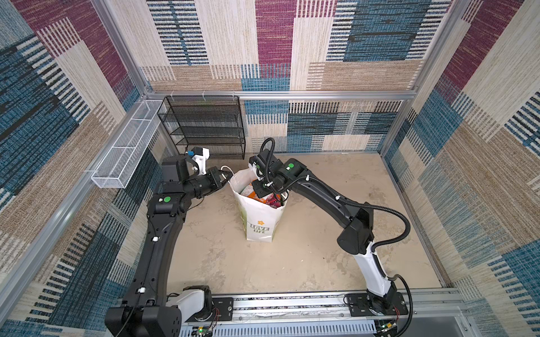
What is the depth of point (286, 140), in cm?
121.9
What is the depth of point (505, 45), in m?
0.608
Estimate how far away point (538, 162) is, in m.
0.538
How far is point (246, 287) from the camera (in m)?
0.797
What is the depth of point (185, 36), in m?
0.789
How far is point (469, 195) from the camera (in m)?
0.728
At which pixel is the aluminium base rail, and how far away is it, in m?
(323, 314), 0.741 m
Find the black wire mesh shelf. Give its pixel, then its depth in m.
(190, 122), 1.106 m
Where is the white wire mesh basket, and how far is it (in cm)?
(116, 169), 71.1 cm
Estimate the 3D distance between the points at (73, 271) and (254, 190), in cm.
56.4
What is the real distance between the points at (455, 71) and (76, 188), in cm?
129.8
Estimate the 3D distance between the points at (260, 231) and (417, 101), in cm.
92.5
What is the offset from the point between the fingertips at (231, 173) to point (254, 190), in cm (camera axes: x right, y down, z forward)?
7.4, 5.7, 3.3
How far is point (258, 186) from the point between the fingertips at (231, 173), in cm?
10.1
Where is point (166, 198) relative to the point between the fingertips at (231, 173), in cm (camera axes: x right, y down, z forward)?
-11.1, 5.8, -21.9
